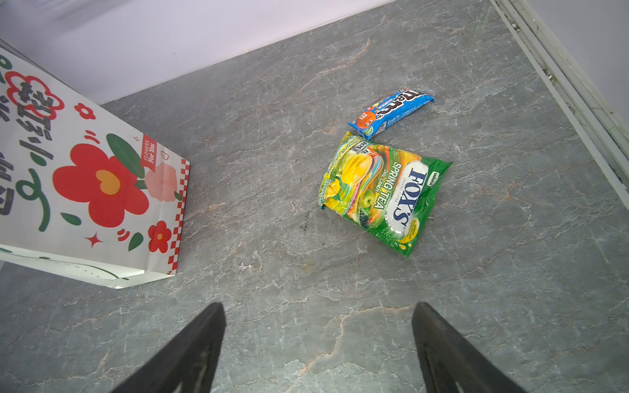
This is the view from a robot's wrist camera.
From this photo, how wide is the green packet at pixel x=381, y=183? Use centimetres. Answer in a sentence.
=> The real-world width of the green packet at pixel x=381, y=183 is close to 14 centimetres.
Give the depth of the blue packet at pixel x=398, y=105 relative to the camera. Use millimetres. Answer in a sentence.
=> In camera coordinates, the blue packet at pixel x=398, y=105 has a depth of 322 millimetres.
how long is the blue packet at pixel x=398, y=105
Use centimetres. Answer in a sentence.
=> A ruler laid along the blue packet at pixel x=398, y=105 would read about 11 centimetres.
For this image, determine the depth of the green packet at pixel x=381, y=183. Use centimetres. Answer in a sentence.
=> The camera sees the green packet at pixel x=381, y=183 at a depth of 28 centimetres.
